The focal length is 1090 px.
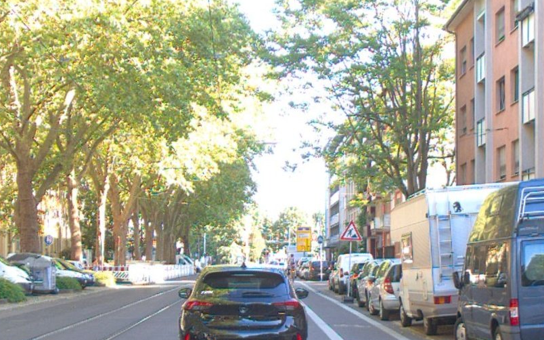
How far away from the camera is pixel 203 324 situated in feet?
43.7

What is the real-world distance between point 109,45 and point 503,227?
31.0 m

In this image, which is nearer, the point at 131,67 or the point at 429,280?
the point at 429,280

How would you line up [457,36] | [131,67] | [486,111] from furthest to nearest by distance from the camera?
[457,36] → [486,111] → [131,67]

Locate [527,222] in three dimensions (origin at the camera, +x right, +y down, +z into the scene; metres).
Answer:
(3.75, 0.74, 16.01)

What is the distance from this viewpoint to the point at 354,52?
54.0 metres

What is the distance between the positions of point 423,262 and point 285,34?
1359 inches

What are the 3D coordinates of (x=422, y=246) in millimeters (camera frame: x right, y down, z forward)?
(3210, 1555, 23234)

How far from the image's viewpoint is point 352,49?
53.4m

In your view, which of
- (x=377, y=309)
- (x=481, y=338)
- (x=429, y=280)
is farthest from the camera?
(x=377, y=309)

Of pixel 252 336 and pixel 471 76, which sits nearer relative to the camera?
pixel 252 336

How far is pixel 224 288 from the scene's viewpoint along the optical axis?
1367 centimetres

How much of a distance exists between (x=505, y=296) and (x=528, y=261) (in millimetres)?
652

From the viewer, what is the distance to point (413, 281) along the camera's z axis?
24.6m

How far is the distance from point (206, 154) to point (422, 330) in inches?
2052

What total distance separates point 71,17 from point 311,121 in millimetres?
29747

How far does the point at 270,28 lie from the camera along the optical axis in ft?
199

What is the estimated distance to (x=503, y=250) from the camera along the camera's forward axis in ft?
54.1

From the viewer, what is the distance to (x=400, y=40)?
5841 centimetres

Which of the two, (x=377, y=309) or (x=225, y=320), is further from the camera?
(x=377, y=309)

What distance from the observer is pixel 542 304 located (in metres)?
15.8

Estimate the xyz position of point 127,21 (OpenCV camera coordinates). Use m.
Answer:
(-5.52, -5.38, 42.42)

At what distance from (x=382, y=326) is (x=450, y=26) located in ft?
115
